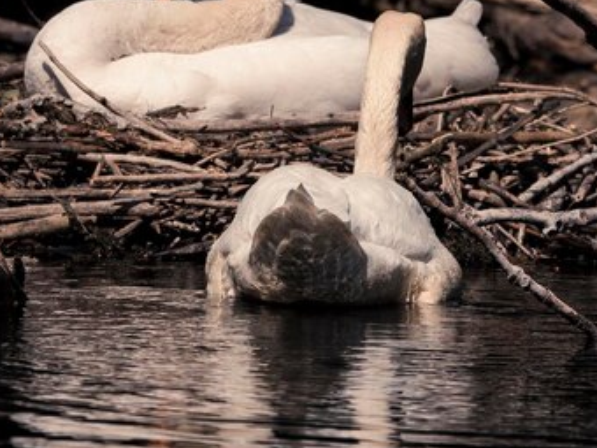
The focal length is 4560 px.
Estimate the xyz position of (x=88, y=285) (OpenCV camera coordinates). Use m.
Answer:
(-0.78, 0.23, 17.05)

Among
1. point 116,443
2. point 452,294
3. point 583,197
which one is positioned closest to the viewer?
point 116,443

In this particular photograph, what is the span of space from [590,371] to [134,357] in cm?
133

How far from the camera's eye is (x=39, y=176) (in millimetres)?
20479

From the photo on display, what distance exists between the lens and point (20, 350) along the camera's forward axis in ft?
43.9

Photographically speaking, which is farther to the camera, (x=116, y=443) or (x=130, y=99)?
(x=130, y=99)

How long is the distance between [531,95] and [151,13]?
11.4ft

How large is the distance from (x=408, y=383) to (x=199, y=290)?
14.7 feet

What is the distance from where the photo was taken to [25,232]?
1892 centimetres

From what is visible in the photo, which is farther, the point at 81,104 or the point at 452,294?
the point at 81,104

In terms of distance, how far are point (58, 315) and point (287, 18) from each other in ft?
32.9

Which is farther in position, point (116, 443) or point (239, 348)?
point (239, 348)

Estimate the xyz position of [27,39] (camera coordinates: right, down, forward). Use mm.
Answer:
(-1660, -1128, 27919)

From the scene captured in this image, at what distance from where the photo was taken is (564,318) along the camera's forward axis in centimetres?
1491

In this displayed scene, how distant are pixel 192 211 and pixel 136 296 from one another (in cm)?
311

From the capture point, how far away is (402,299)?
16406 mm

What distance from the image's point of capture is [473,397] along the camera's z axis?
12.2 metres

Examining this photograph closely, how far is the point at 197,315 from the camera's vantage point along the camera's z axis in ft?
50.5

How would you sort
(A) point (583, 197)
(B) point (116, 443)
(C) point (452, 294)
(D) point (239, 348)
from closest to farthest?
(B) point (116, 443), (D) point (239, 348), (C) point (452, 294), (A) point (583, 197)

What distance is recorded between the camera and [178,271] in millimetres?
18453

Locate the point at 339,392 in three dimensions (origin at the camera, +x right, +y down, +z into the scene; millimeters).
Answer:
(110, 450, 12185)

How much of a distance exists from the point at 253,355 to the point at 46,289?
131 inches

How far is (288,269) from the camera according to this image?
15.4 metres
